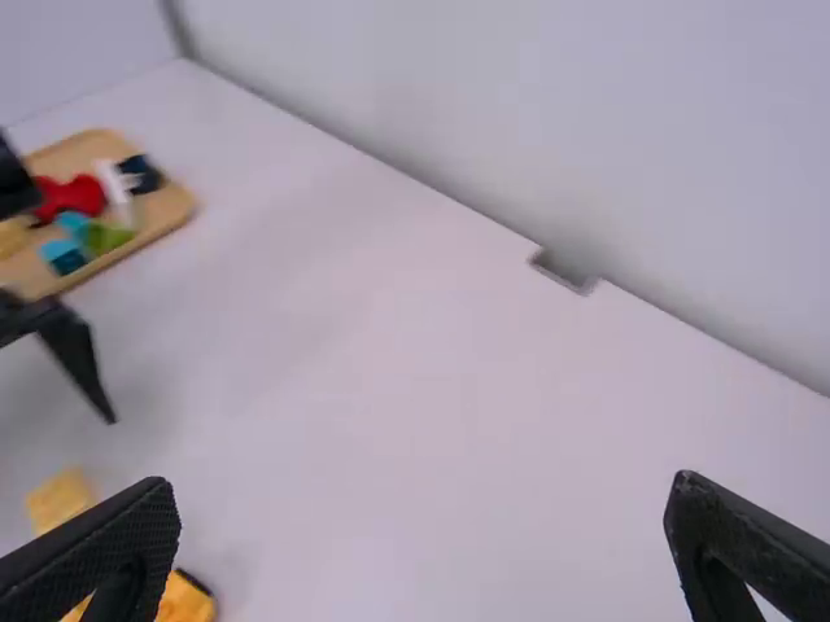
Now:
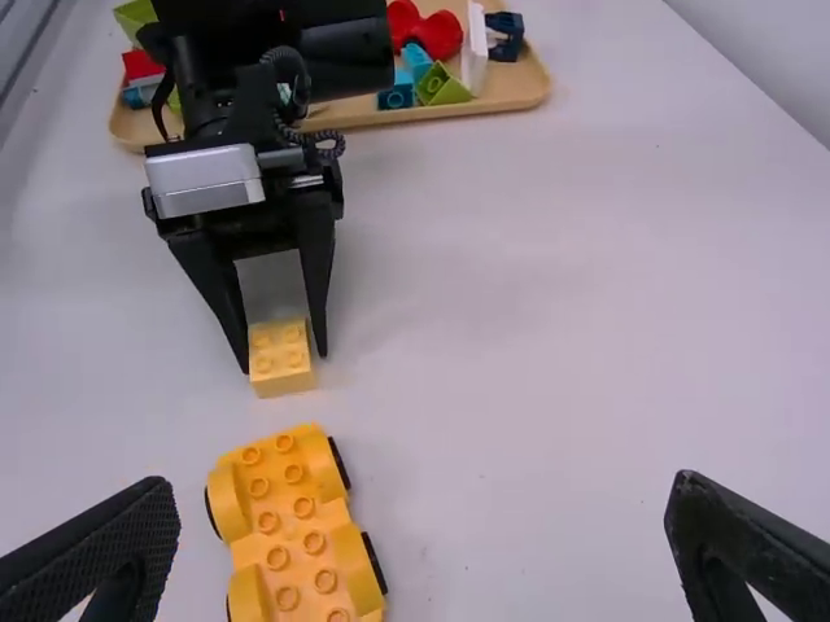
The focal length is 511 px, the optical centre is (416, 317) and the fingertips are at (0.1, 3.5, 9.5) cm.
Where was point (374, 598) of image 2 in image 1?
[201, 600]
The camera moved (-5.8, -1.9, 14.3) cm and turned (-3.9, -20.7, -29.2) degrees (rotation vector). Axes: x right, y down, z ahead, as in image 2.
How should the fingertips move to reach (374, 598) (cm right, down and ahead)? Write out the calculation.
In image 1: (201, 600)
Lens distortion: small
With the camera's turn undone = (201, 600) rotated by (3.9, 20.7, 29.2) degrees = (308, 451)
Disparity in y = 451 - 598 = -147 px
Pixels from centre = 451 - 317 = 134 px
Depth = (focal length * move down - pixels from centre * move ahead) / disparity = (511 * (-1.9) - 134 * 14.3) / (-147) = (-970.9 - 1916.2) / (-147) = -2887.1 / (-147) = 19.6 cm
Right of the camera: about -1.7 cm
Down from the camera: about 10.9 cm
Offset = (right, down, depth) - fingertips = (-1.7, 10.9, 19.6) - (0.1, 3.5, 9.5) = (-1.8, 7.4, 10.1) cm
Between the fingers? no
